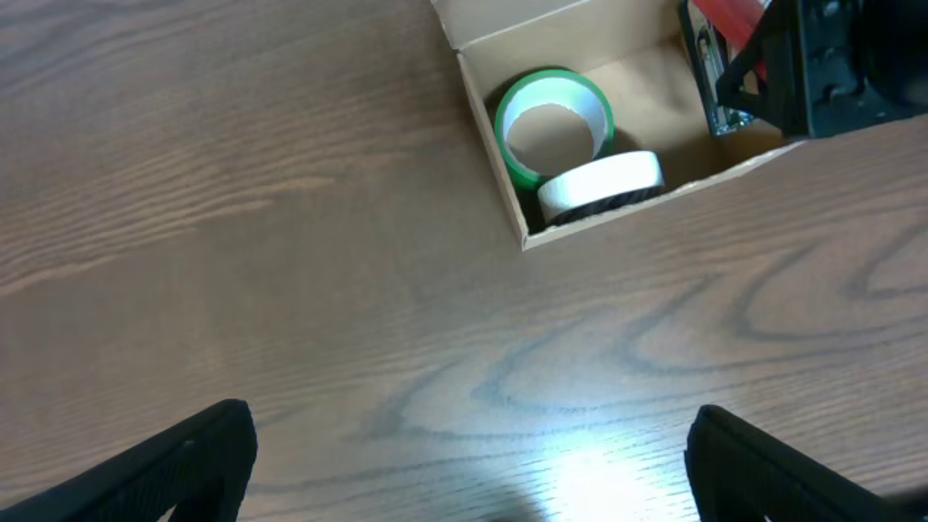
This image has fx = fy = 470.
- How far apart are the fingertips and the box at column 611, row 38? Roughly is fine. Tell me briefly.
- My estimate: 361 millimetres.
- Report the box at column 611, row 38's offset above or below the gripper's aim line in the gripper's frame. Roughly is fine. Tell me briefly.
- Move the gripper 68 millimetres up.
